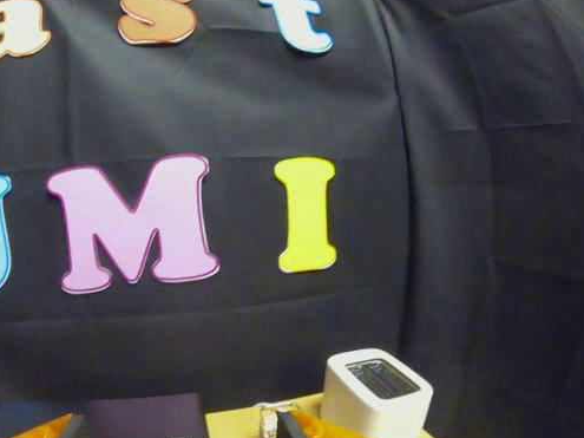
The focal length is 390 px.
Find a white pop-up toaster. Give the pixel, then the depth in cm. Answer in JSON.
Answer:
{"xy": [378, 397], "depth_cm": 51.6}

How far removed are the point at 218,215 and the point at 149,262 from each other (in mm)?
199

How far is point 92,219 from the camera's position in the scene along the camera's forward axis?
29.28 inches

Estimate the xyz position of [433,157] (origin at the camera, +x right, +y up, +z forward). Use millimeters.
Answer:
(420, 207, 1062)

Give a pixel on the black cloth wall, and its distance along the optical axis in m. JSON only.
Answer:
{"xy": [473, 213], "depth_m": 0.992}

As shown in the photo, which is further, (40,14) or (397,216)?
(397,216)

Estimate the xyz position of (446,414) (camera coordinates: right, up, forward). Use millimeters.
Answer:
(534, -646, 989)

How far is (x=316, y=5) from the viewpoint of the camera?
3.405ft

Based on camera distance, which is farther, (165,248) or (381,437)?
(165,248)

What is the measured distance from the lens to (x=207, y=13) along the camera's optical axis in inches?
35.01

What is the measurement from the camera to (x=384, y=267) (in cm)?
107.1

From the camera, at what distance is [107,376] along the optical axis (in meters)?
0.733

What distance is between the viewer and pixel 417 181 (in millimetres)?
1099

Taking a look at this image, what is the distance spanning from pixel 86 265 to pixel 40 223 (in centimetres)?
14.7

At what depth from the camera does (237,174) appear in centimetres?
88.8

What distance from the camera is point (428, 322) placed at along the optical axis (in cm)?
106.1

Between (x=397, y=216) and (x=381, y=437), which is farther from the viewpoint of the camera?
(x=397, y=216)

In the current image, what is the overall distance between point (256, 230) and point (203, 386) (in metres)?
0.448

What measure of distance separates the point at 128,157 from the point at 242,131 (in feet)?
0.915
